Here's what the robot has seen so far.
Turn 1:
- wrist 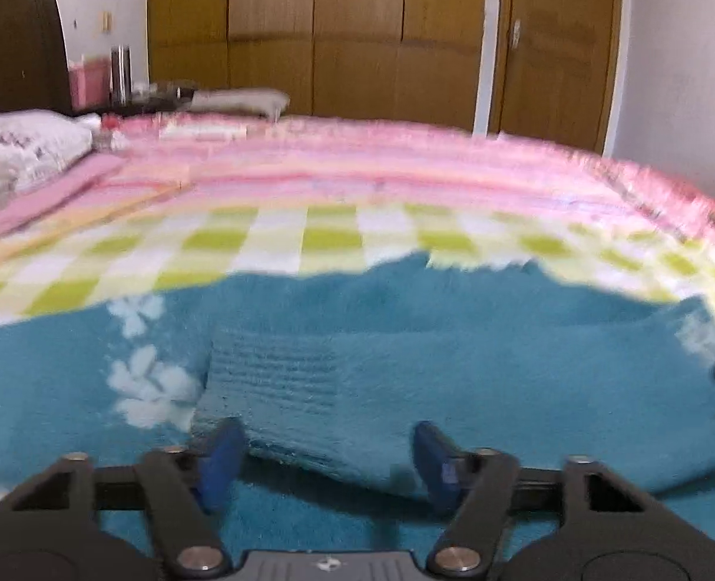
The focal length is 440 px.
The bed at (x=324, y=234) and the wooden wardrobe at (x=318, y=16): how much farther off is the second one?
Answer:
138.4 centimetres
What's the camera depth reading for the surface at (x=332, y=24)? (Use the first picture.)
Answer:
183.7 centimetres
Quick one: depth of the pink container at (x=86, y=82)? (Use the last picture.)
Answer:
109.5 centimetres
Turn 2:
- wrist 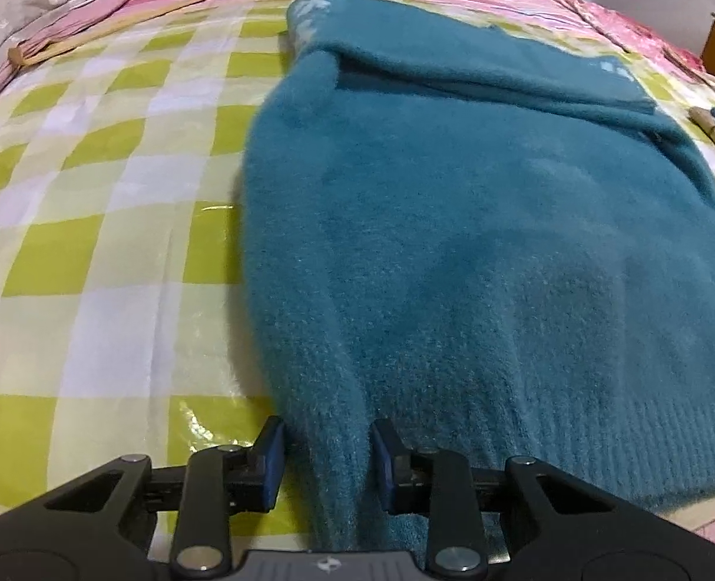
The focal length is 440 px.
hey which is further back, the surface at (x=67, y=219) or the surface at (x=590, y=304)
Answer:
The surface at (x=67, y=219)
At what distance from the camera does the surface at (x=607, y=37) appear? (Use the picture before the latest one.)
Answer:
227.1 centimetres
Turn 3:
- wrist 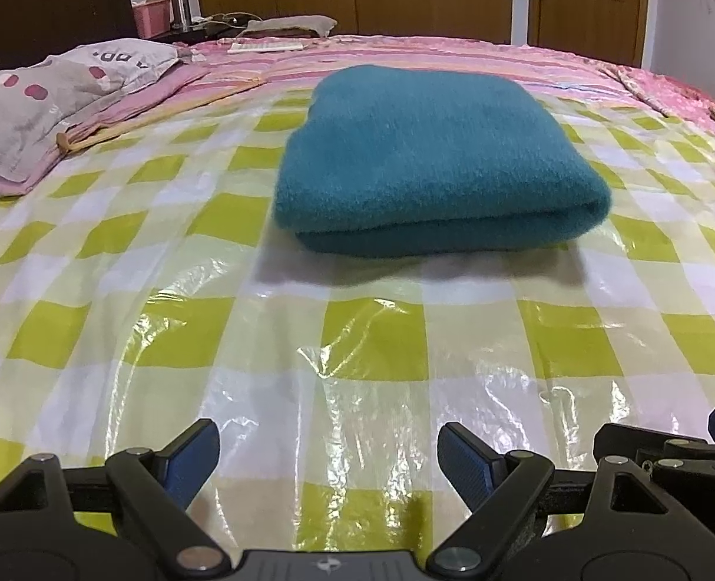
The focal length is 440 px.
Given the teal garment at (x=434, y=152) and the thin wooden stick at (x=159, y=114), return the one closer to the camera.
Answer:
The teal garment
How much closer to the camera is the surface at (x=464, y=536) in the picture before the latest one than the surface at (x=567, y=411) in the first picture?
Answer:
12.8 centimetres
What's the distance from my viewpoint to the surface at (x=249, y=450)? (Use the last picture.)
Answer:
18.3 centimetres
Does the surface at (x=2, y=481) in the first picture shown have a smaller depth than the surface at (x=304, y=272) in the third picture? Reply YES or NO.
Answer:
YES
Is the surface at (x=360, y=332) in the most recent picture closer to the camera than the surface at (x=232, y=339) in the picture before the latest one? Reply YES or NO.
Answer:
NO
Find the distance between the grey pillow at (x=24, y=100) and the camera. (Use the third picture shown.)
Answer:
44.3 centimetres
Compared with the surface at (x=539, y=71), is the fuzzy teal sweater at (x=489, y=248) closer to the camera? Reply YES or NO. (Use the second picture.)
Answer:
YES
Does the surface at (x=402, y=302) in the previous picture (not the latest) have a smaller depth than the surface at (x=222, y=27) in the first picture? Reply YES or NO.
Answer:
YES
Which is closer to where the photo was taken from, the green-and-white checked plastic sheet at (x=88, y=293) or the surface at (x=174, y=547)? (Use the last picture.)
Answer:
The surface at (x=174, y=547)
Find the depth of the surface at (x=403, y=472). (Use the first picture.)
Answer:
16.0 centimetres
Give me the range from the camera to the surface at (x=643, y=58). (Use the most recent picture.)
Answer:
234.7 centimetres
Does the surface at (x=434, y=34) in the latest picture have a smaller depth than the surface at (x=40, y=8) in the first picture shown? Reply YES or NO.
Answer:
NO
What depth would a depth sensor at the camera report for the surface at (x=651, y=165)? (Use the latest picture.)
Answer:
42.0 centimetres
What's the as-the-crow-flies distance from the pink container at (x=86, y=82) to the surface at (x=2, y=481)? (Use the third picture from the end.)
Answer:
140.6 centimetres
